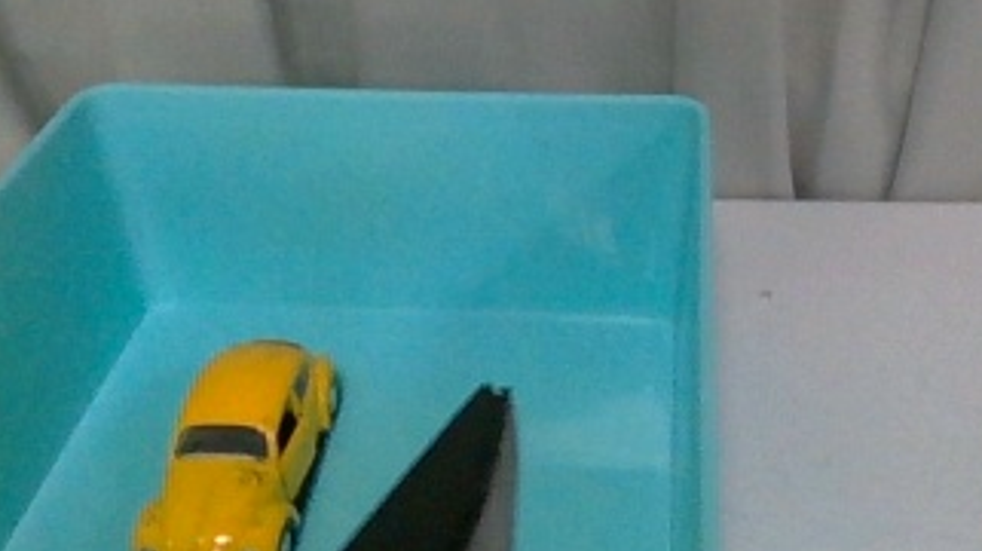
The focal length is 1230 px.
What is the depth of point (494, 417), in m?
0.095
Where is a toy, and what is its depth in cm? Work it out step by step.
Pixel: (237, 463)
Opposite edges: (174, 451), (305, 491)
Apparent size = sqrt((305 - 174)^2 + (491 - 451)^2) = 137 px
Actual size: about 4.4 cm
Distance from the camera = focal length * actual size / apparent size = 1230 * 4.4 / 137 = 39.5 cm
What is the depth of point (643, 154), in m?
0.470
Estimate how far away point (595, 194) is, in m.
0.479
